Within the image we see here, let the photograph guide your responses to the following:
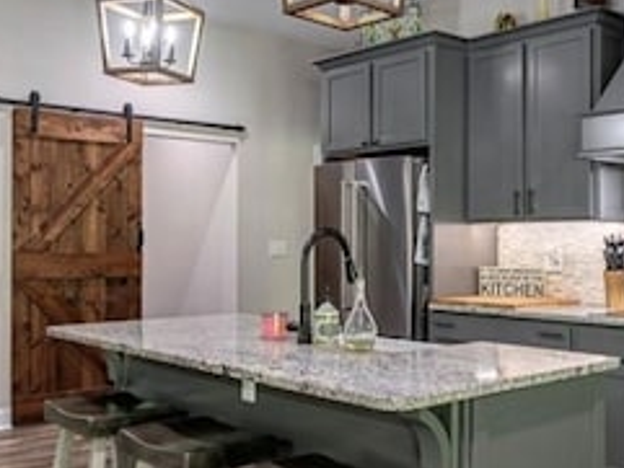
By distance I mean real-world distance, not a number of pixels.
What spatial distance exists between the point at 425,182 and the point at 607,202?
1057 millimetres

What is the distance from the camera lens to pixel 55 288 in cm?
602

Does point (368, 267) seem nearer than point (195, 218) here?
Yes

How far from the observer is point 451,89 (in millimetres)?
4943

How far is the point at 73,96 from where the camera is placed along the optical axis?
6.11 metres

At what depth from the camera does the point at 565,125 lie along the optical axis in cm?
441

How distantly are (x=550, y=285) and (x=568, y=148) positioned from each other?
86 centimetres

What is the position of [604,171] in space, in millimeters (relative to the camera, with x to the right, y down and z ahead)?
(1567, -332, 4304)

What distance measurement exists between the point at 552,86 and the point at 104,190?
3.36 m

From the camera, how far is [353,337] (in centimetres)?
259

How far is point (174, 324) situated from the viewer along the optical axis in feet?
11.5

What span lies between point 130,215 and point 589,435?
457 cm

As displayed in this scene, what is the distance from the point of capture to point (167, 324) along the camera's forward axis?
3.50 m

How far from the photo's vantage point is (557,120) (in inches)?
176

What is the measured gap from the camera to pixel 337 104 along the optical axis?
5.66 metres

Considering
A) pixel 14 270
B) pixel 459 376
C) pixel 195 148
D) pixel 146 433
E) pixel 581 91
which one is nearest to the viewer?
pixel 459 376

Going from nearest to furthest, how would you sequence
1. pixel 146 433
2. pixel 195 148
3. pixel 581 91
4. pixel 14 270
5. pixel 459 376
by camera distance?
pixel 459 376 → pixel 146 433 → pixel 581 91 → pixel 14 270 → pixel 195 148

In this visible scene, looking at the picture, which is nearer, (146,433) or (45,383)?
(146,433)

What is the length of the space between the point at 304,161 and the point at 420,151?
2.42 meters

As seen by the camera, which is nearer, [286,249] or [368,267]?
[368,267]

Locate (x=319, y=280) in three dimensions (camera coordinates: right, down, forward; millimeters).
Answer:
(68, 312, 5623)

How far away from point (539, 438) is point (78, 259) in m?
4.50

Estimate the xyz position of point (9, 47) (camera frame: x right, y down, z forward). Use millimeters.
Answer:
(-2015, -1258, 5839)
